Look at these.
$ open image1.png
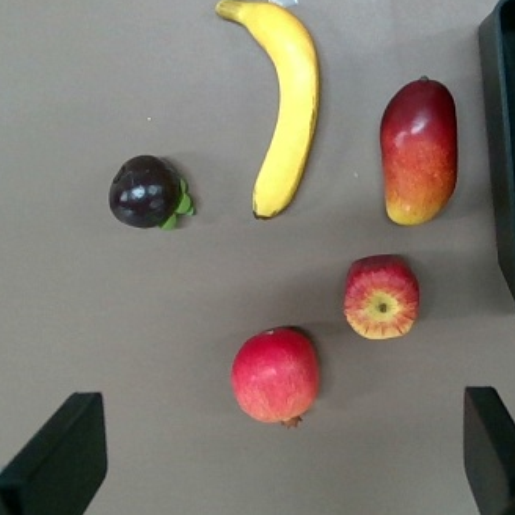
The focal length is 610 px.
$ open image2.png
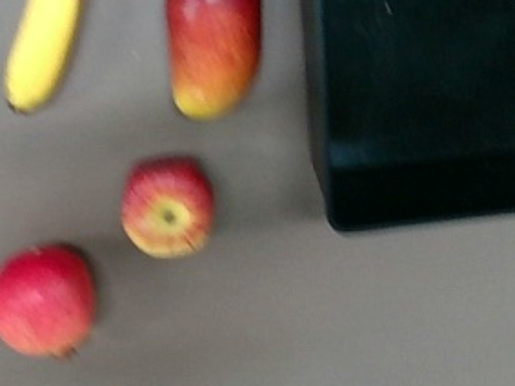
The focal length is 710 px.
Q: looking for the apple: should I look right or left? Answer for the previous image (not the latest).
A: right
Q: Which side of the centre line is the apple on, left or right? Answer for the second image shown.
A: left
